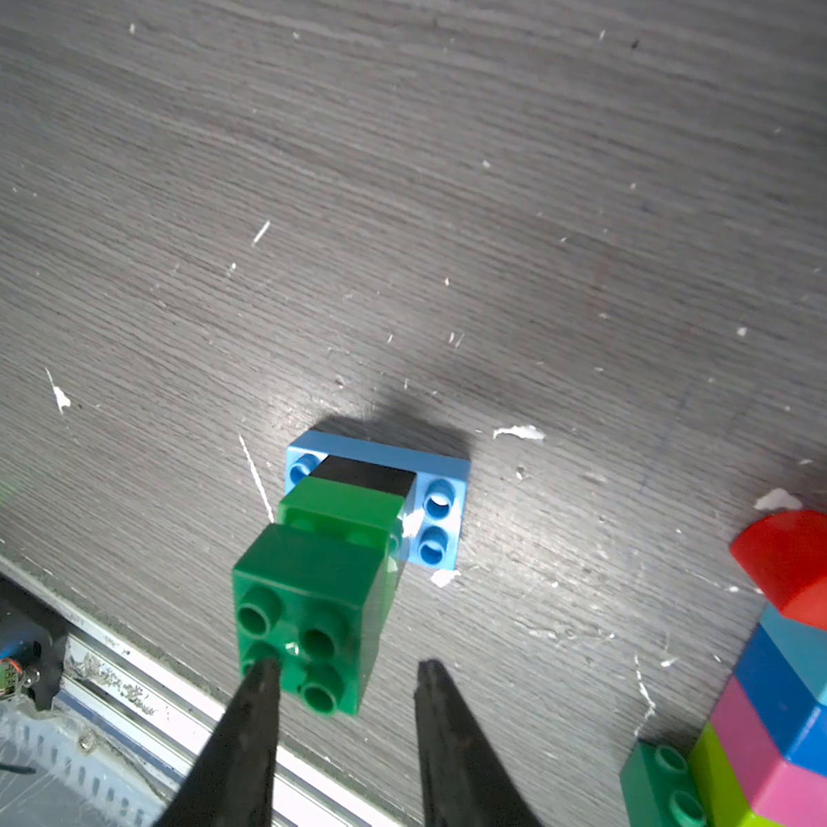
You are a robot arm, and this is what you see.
* **tool-frame up/down offset to the green brick at (x=663, y=802) (millimeters; positive means down):** +82
* **sideways offset of the light blue brick at (x=823, y=659) from fingertips (millimeters; positive means right):** +120
* **left or right the green brick at (x=663, y=802):** right
